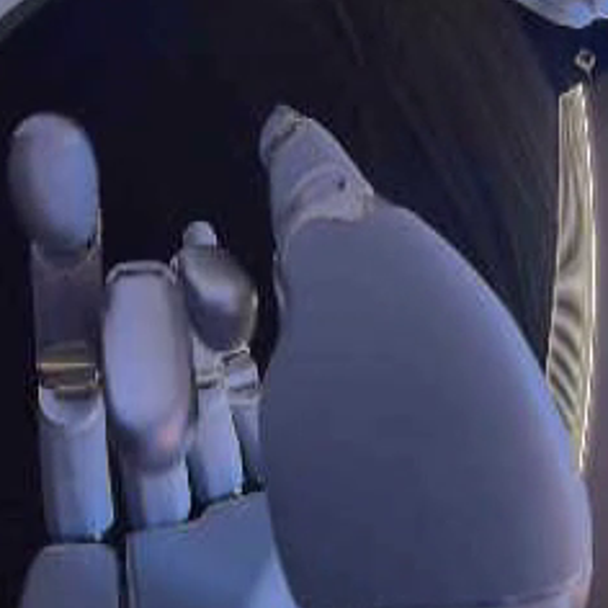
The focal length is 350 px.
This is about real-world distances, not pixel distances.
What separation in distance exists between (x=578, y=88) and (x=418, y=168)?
2.10 meters

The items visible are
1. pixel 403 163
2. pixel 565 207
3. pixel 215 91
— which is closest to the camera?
pixel 215 91

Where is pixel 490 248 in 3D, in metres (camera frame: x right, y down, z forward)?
(0.652, -0.150, 1.105)

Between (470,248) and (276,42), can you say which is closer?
(276,42)

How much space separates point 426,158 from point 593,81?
2.10 metres

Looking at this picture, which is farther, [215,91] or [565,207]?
[565,207]

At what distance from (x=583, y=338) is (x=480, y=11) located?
133.6cm

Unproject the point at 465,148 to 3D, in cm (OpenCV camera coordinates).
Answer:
(55.5, -42.5, 107.2)

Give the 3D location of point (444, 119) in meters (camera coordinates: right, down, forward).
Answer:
(0.463, -0.482, 1.024)

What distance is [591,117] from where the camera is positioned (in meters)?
1.68

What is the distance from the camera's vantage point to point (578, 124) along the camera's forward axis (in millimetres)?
1724

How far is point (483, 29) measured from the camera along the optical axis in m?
1.31

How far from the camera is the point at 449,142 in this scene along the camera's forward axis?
1.02m

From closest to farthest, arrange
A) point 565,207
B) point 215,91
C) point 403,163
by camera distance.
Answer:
point 215,91 → point 403,163 → point 565,207

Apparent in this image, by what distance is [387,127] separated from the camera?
2.865ft

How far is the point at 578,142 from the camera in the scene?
1.68 meters

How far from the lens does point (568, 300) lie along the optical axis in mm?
1375

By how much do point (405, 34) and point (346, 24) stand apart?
268 millimetres

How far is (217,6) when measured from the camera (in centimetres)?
61.4

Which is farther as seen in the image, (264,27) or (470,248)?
(470,248)

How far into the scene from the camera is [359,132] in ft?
2.68

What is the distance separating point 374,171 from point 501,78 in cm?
106.8

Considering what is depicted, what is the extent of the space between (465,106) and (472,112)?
56mm
